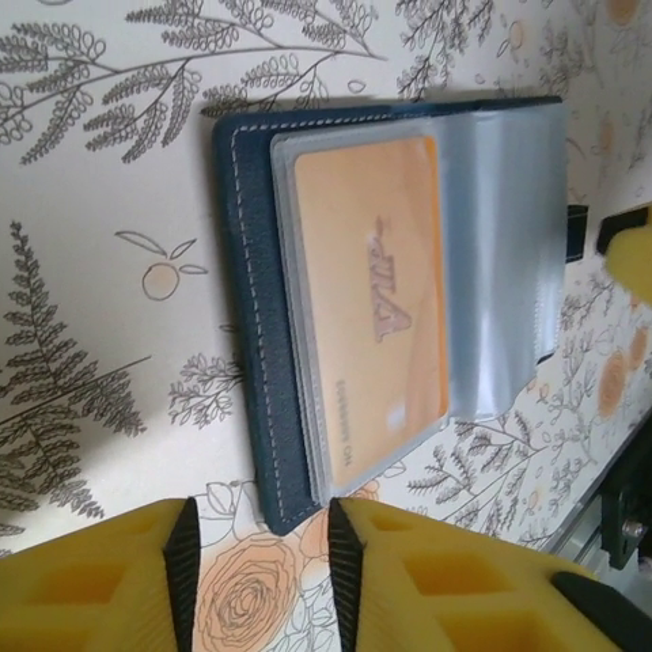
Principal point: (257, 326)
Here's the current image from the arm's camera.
Query: Output the position of the tan card minus the position of the fingertips, along camera axes x right, y down, z forward, in cm.
Result: [2.6, -6.2, 4.0]
